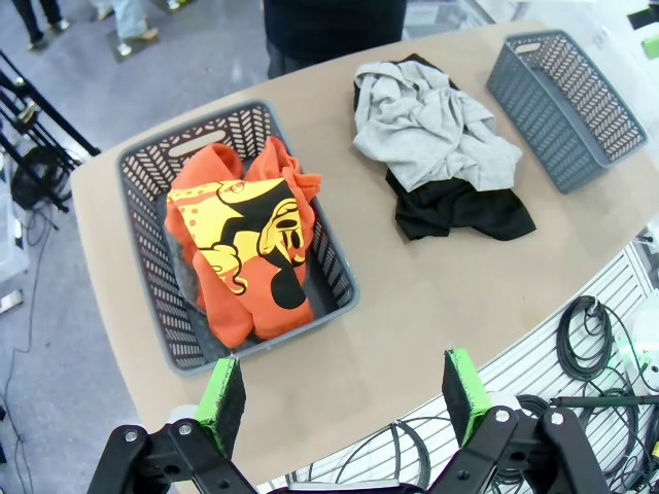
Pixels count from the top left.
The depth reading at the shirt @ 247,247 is 33.4 cm.
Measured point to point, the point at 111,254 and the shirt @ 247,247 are 32.3 cm apart.
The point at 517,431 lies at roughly 8.9 cm from the camera.
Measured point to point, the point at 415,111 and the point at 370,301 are 29.6 cm apart.
